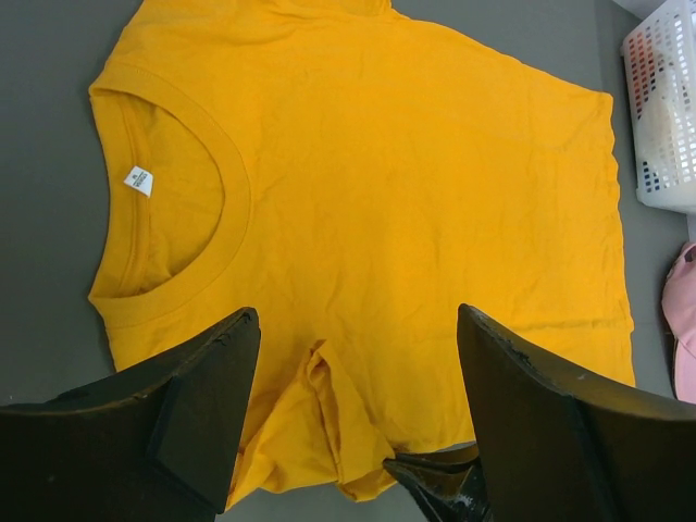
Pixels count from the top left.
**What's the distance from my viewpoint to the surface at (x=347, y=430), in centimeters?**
about 30.7 cm

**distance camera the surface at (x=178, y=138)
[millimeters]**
about 301 mm

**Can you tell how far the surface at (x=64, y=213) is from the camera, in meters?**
about 0.264 m

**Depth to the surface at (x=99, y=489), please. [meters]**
about 0.063 m

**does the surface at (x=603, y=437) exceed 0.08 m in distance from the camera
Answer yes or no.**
no

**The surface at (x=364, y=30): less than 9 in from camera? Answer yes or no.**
no

